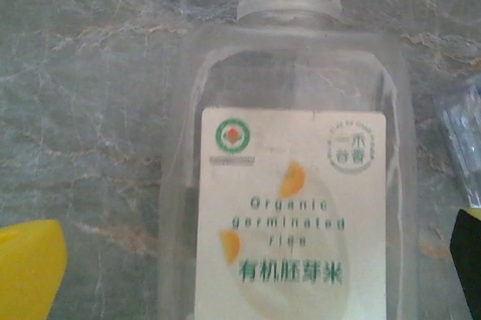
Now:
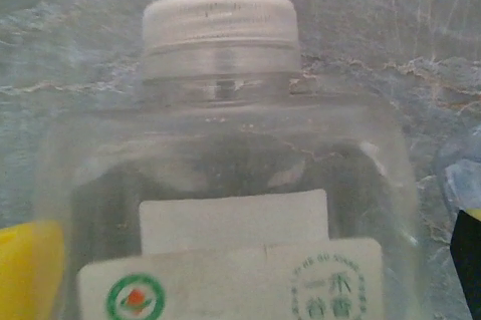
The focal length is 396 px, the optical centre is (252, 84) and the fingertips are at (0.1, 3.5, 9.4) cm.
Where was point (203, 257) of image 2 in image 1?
[276, 114]
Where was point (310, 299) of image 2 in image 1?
[339, 149]
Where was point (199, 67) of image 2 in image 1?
[280, 5]
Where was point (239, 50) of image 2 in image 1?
out of view
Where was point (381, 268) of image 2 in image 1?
[385, 133]
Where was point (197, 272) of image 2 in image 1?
[271, 122]
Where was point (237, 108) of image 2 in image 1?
[300, 30]
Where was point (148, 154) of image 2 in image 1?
[247, 50]
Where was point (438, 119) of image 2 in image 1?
[438, 78]
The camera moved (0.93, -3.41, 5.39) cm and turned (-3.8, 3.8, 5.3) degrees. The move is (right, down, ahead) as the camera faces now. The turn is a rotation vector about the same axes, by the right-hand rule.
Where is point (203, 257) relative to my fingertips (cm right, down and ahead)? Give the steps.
Match in image 1: (276, 114)
Lens distortion: small
Corrected for the turn = (276, 114) rotated by (3.8, -3.8, -5.3) degrees = (251, 87)
Shift in y = 87 - 257 = -170 px
Pixels from centre = 87 - 84 = 3 px
Depth = (focal length · move down - pixels from centre · move ahead) / shift = (396 · (-3.41) - 3 · 5.39) / (-170) = (-1350.36 - 16.17) / (-170) = -1366.53 / (-170) = 8.0 cm
Right of the camera = (x - centre x) · depth / focal length = (203 - 252) · 8.0 / 396 = -1.0 cm
Down from the camera = (y - centre y) · depth / focal length = (257 - 84) · 8.0 / 396 = 3.5 cm
Offset = (right, down, depth) - fingertips = (-1.0, 3.5, 8.0) - (0.1, 3.5, 9.4) = (-1.1, 0.0, -1.4) cm
Is that point where the fingertips would close? yes
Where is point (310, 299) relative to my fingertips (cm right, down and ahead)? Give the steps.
Match in image 1: (339, 149)
Lens distortion: small
Corrected for the turn = (339, 149) rotated by (3.8, -3.8, -5.3) degrees = (316, 115)
Shift in y = 115 - 299 = -184 px
Pixels from centre = 115 - 84 = 31 px
Depth = (focal length · move down - pixels from centre · move ahead) / shift = (396 · (-3.41) - 31 · 5.39) / (-184) = (-1350.36 - 167.09) / (-184) = -1517.45 / (-184) = 8.2 cm
Right of the camera = (x - centre x) · depth / focal length = (310 - 252) · 8.2 / 396 = 1.2 cm
Down from the camera = (y - centre y) · depth / focal length = (299 - 84) · 8.2 / 396 = 4.5 cm
Offset = (right, down, depth) - fingertips = (1.2, 4.5, 8.2) - (0.1, 3.5, 9.4) = (1.1, 1.0, -1.2) cm
Is that point where the fingertips would close? yes
